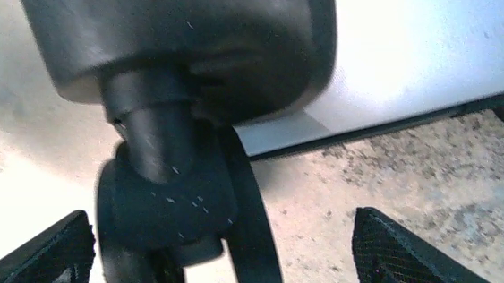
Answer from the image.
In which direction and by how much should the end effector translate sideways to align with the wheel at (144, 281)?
left 0.8 in
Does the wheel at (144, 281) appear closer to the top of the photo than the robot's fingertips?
no
